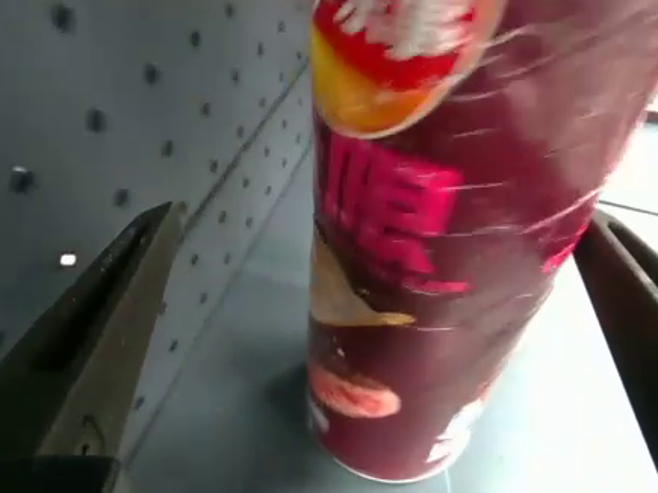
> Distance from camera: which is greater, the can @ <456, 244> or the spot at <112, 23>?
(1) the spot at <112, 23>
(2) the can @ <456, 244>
1
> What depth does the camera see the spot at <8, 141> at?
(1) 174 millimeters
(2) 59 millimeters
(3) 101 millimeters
3
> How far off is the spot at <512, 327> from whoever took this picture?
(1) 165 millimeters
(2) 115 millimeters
2
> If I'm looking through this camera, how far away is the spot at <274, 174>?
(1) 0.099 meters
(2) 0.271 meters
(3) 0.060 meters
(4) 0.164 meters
2
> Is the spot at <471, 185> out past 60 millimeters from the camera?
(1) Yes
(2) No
1
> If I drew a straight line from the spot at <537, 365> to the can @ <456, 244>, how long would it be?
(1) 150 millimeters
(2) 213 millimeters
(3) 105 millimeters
1
